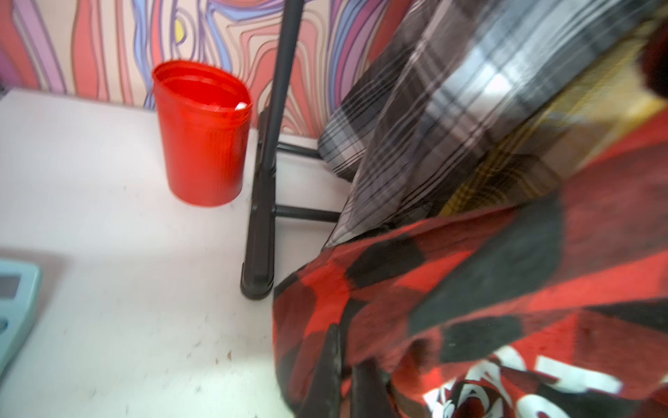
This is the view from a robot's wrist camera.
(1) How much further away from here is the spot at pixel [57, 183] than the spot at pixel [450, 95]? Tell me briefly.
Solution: The gap is 12.9cm.
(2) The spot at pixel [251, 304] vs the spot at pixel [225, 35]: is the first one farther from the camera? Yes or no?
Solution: no
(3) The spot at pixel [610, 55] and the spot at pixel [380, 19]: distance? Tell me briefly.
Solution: Looks like 40.4cm.
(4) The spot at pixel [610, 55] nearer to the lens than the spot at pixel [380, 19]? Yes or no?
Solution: yes
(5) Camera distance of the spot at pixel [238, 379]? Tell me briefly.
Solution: Somewhere near 24.0cm.
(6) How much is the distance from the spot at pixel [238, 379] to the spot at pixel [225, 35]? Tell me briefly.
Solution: Around 50.2cm.
